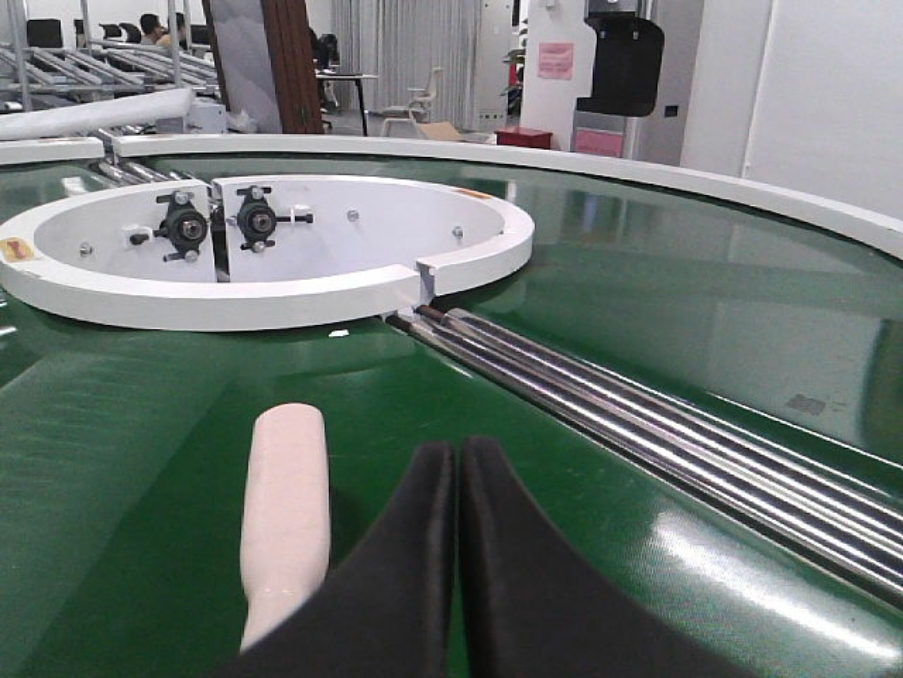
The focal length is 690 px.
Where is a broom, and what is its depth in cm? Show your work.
Position in the image: (285, 516)
Opposite edges: (241, 526), (330, 526)
Apparent size = 330 - 241 = 89 px
Physical size ≈ 3.8 cm
Distance = focal length × physical size / apparent size = 690 × 3.8 / 89 = 29.5 cm
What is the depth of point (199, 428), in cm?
47.8
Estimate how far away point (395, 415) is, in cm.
50.3
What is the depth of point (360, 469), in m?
0.44
